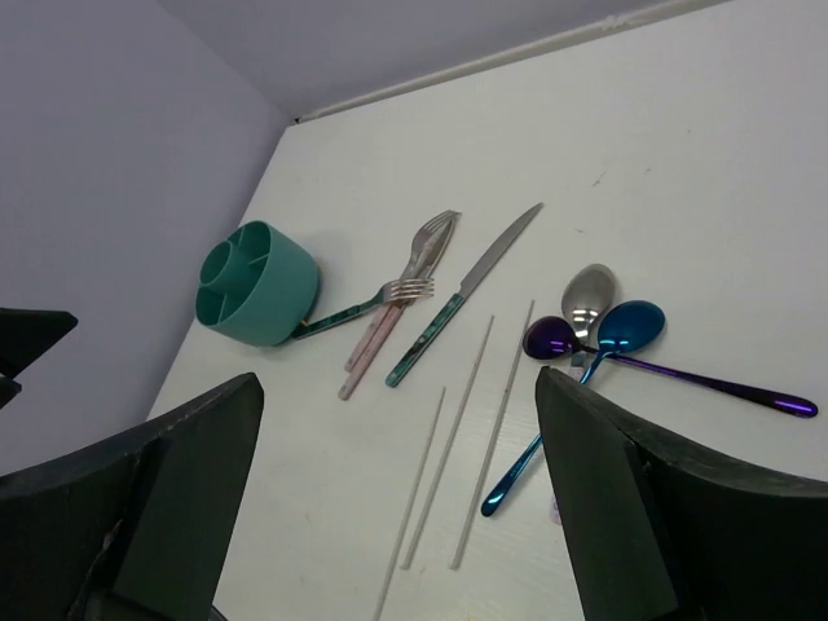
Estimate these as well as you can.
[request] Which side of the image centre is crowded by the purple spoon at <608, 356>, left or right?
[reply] right
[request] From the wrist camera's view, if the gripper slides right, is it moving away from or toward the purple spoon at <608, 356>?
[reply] toward
